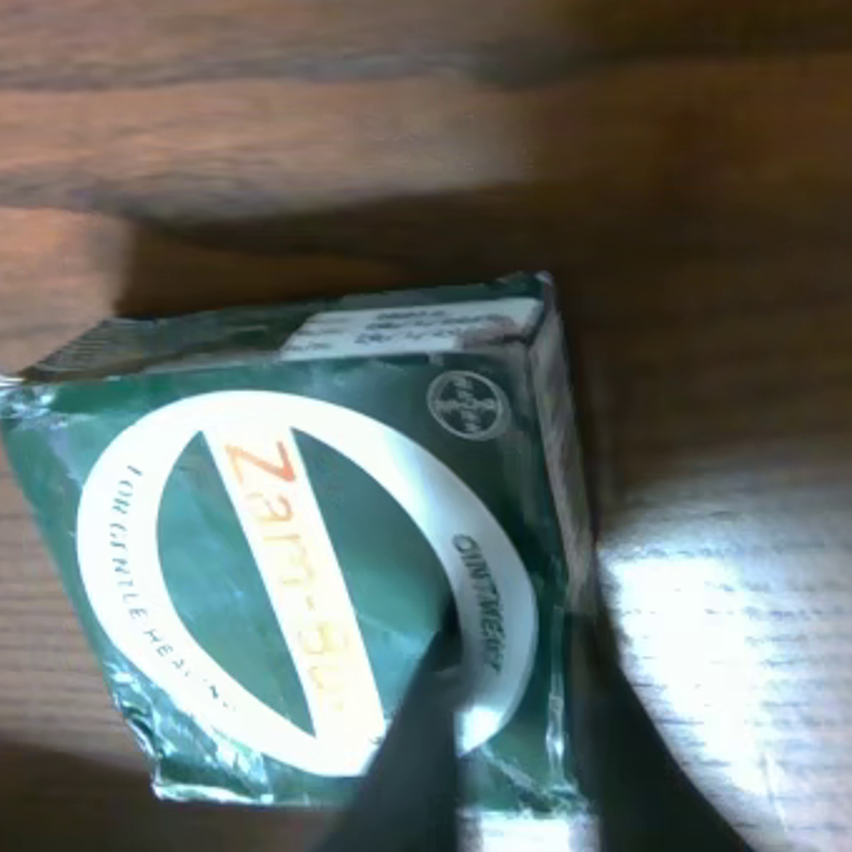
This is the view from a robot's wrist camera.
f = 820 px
- What is the Euclidean distance from the gripper fingertips to the green packet @ (x=299, y=462)?
- 0.036 meters
